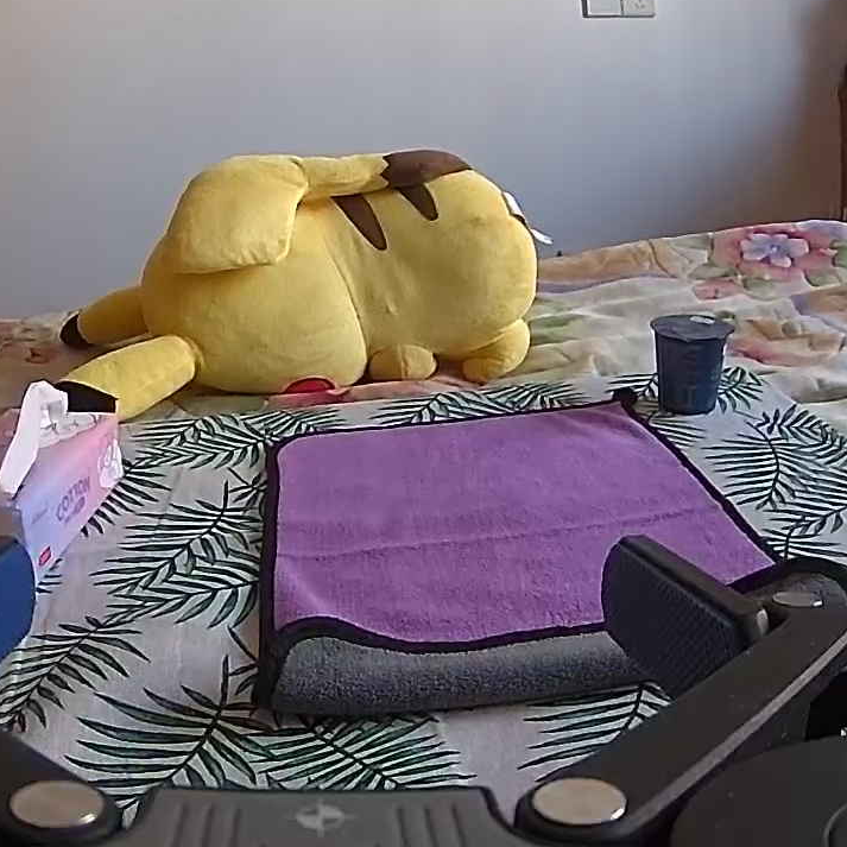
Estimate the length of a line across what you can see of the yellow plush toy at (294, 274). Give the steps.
Real size ≈ 21.4 cm
Endpoints: (282, 155), (305, 380)
Size in the image = √((305 - 282)² + (380 - 155)²) = 226 px
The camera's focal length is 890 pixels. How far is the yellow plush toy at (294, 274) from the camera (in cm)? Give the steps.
Distance = focal length × real size / size in the image = 890 × 21.4 / 226 = 84.3 cm
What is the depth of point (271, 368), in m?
0.794
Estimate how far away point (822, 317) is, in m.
0.890
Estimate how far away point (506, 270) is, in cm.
82.1
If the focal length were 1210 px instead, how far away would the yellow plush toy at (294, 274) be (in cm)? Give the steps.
Distance = focal length × real size / size in the image = 1210 × 21.4 / 226 = 114.6 cm
